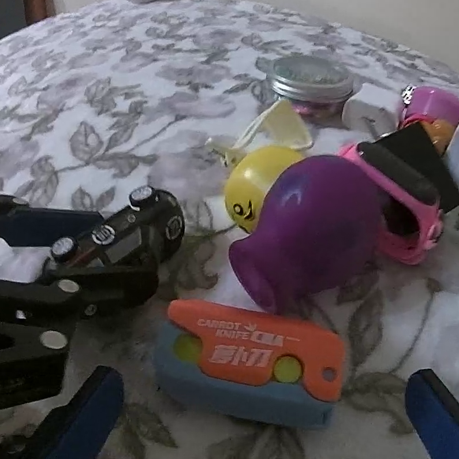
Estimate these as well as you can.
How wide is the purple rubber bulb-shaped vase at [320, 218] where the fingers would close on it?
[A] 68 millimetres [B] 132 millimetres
A
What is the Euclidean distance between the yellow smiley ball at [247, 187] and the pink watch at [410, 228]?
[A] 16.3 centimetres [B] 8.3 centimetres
B
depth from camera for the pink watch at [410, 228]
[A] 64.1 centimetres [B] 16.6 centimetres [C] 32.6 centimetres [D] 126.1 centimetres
B
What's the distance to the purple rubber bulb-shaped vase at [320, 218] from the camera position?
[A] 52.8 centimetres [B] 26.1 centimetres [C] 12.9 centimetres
C
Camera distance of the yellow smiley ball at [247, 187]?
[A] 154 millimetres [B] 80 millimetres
A
